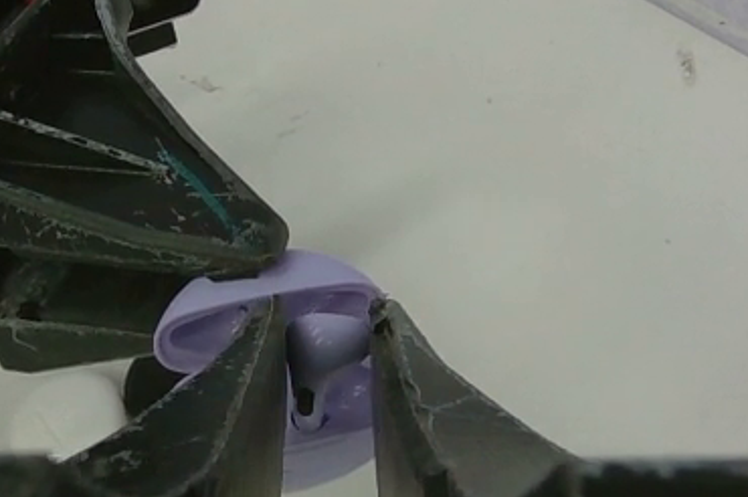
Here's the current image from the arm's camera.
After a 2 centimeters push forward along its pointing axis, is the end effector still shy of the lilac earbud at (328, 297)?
no
